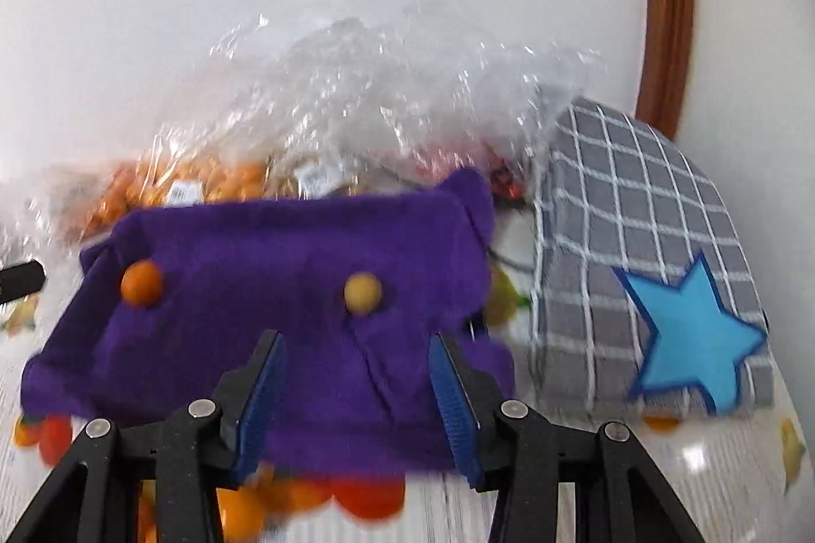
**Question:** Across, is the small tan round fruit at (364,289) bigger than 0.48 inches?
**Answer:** yes

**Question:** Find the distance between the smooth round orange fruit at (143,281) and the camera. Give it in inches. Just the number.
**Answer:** 10.4

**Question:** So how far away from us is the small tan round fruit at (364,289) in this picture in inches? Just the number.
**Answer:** 9.6

